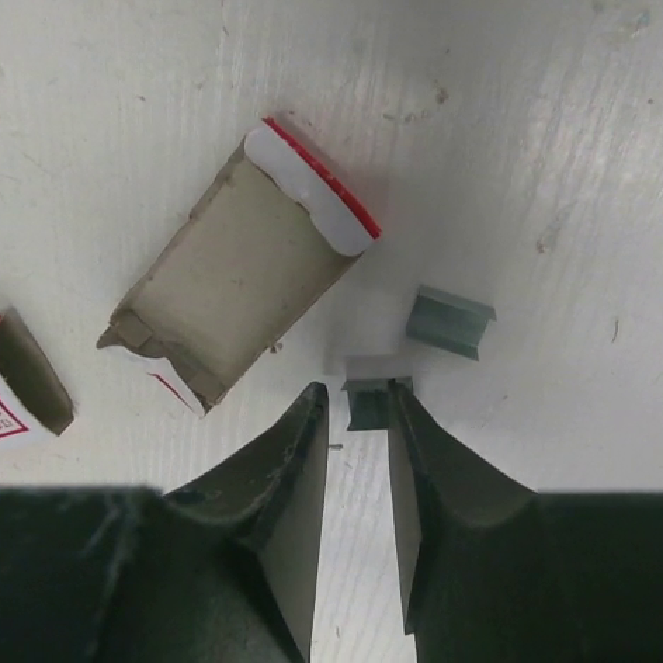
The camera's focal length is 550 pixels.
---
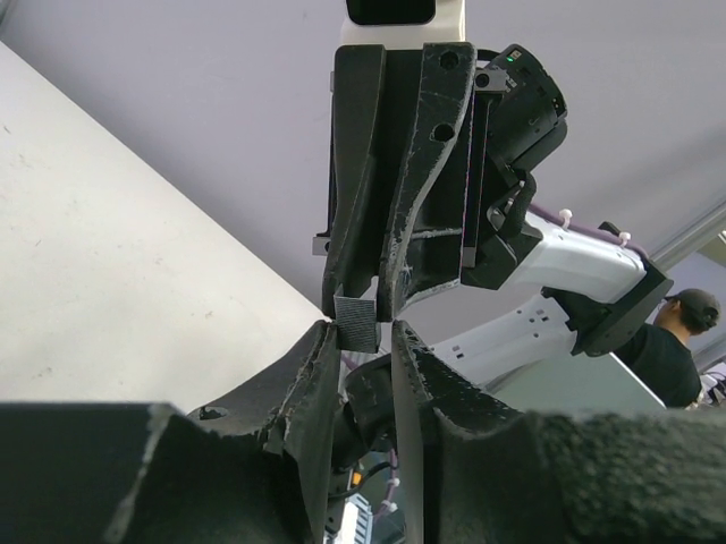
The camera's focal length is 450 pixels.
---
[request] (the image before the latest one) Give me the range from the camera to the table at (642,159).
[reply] 12.3 centimeters, roughly.
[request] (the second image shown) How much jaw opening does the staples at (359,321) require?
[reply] Something like 1.3 centimeters.
